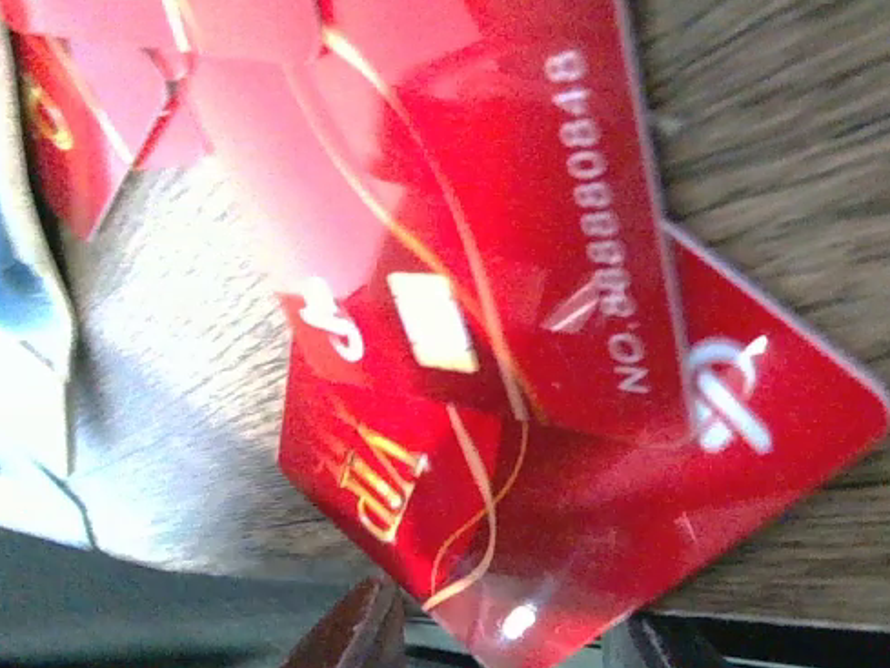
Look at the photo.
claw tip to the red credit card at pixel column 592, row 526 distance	0.029 meters
